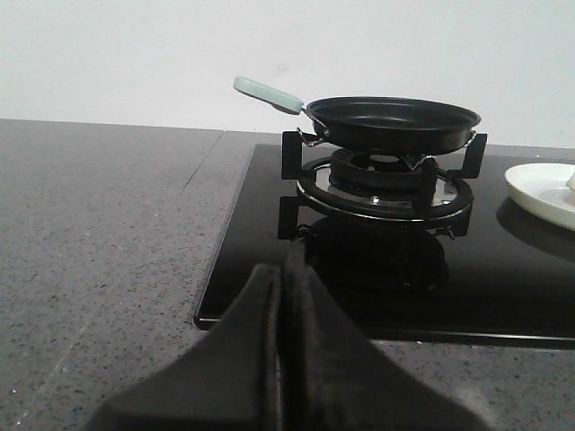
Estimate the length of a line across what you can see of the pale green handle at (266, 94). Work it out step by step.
True span ≈ 6.1 cm
Edge pixels: (233, 82), (301, 108)
Span in the image = √((301 - 233)² + (108 - 82)²) = 73 px
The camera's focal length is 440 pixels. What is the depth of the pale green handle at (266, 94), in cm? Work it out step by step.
Distance = focal length · true span / span in the image = 440 · 6.1 / 73 = 36.8 cm
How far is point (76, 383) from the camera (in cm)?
21.0
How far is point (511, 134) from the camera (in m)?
0.72
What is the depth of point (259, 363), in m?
0.07
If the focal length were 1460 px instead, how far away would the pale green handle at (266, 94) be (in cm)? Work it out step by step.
Distance = focal length · true span / span in the image = 1460 · 6.1 / 73 = 122.0 cm
